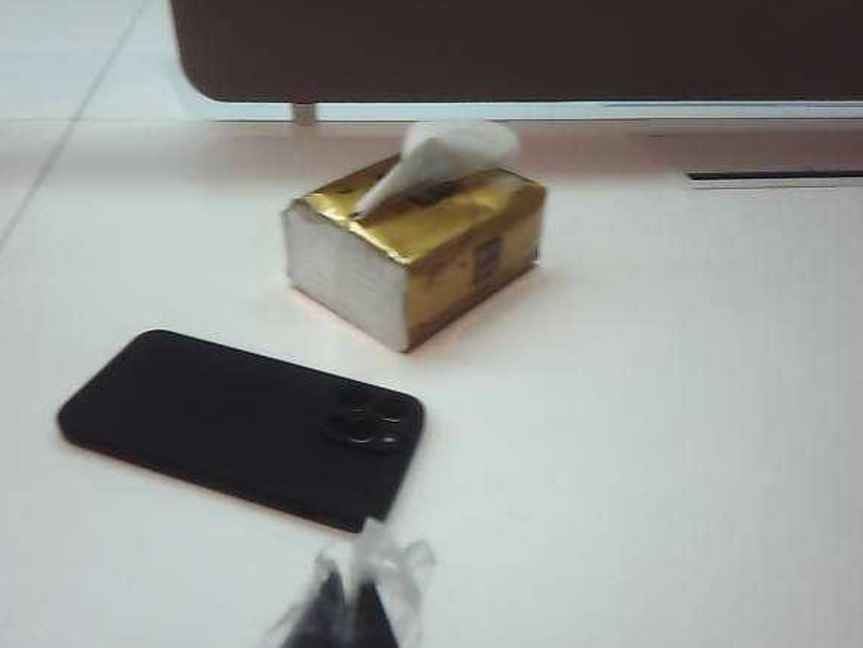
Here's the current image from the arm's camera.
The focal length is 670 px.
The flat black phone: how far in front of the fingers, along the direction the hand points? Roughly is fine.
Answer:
19 cm
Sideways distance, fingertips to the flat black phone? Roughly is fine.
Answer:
Left: 7 cm
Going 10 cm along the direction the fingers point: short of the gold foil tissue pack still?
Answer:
Yes
